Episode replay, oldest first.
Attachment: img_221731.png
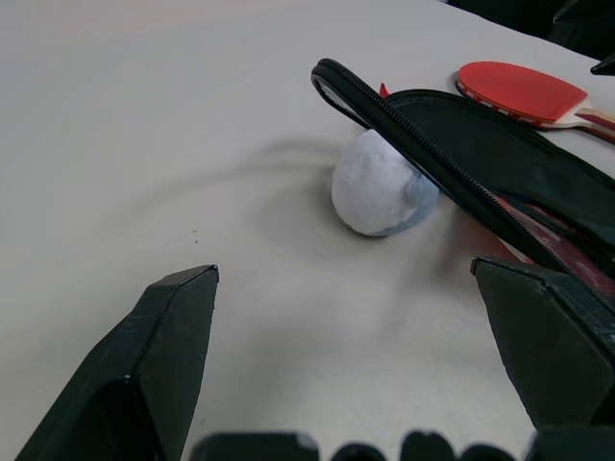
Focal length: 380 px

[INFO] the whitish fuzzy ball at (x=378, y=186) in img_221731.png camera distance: 18.6 centimetres
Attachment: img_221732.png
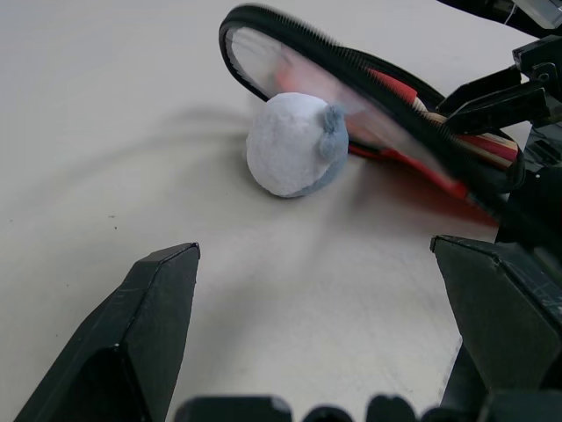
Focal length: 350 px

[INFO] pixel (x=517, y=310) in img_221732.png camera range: 6.6 centimetres
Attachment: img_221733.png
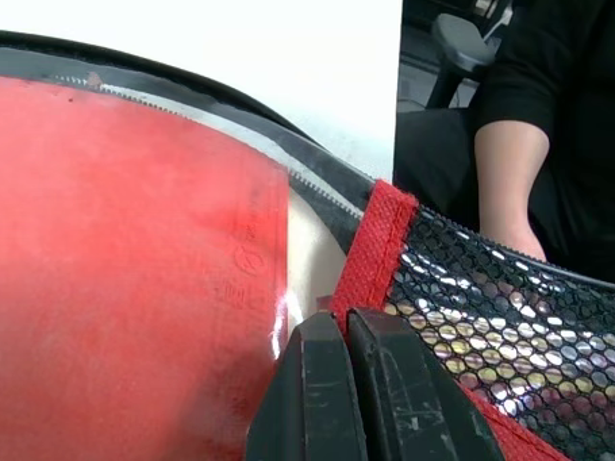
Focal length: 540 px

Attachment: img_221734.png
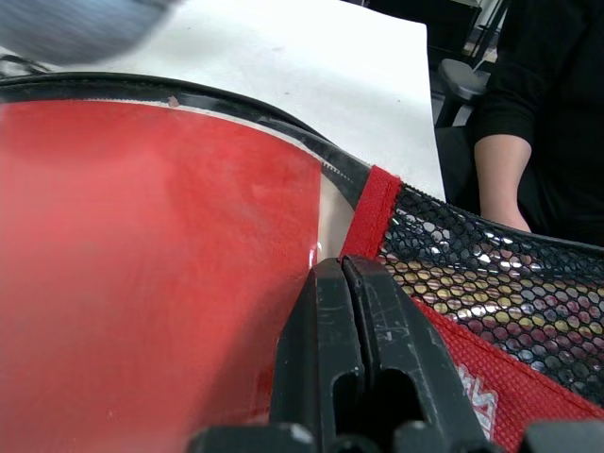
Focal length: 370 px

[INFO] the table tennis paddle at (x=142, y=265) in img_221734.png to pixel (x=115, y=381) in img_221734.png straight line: 3.0 centimetres
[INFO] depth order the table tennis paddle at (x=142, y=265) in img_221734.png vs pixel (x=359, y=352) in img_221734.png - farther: the table tennis paddle at (x=142, y=265) in img_221734.png
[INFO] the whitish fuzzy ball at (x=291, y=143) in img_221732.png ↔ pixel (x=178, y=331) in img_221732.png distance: 13.5 centimetres
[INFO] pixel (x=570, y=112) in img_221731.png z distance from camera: 37.1 centimetres
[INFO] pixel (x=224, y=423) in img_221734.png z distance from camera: 8.1 centimetres
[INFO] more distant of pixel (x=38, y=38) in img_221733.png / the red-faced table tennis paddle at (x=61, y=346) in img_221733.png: pixel (x=38, y=38) in img_221733.png
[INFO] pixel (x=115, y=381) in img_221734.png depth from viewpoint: 8.3 centimetres
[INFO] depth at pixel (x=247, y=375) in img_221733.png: 9.8 centimetres
